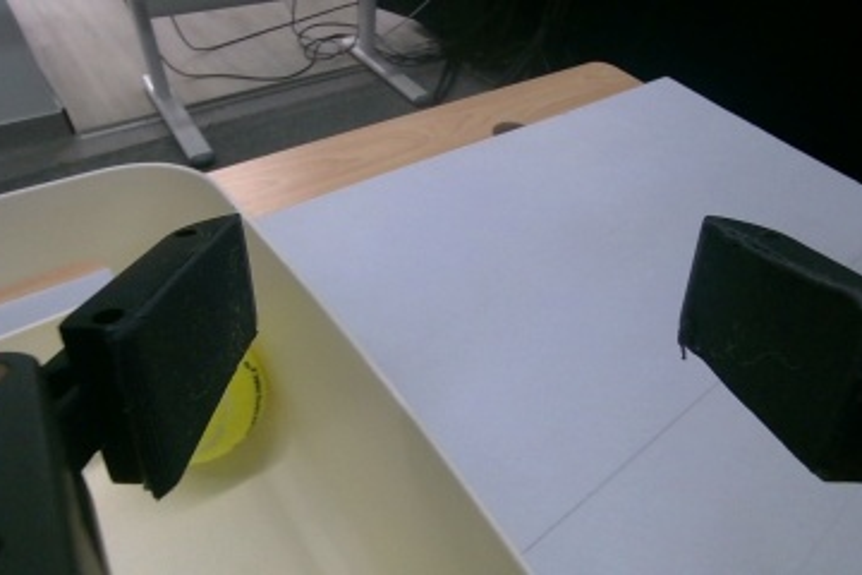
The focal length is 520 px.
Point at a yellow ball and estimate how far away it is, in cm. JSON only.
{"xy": [233, 415], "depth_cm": 25.5}
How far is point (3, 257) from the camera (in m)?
0.197
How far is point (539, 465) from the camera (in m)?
0.292
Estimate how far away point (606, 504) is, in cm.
28.1
